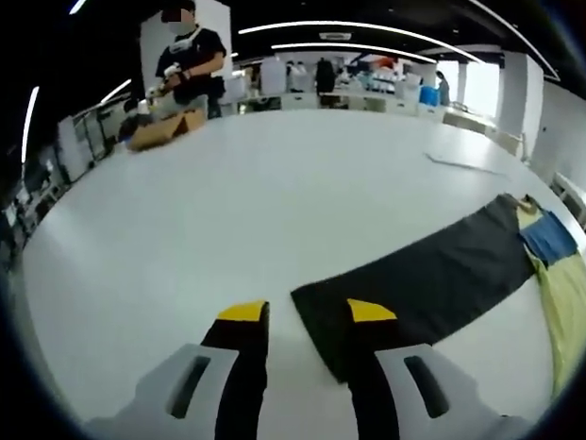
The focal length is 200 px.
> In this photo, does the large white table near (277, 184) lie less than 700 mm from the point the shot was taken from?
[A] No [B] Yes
B
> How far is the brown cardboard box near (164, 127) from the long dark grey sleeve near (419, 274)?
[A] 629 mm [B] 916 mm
B
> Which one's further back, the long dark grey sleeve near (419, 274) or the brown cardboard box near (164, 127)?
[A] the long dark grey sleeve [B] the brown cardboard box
B
